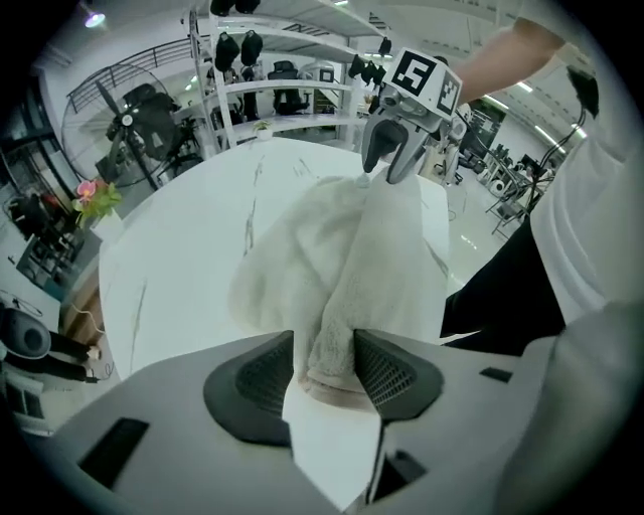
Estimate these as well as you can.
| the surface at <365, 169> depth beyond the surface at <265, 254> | 5 centimetres |
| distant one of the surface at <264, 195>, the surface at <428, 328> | The surface at <264, 195> |
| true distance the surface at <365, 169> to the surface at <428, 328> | 26 centimetres |
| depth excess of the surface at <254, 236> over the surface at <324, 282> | 4 centimetres |
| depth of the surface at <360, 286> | 13 centimetres |
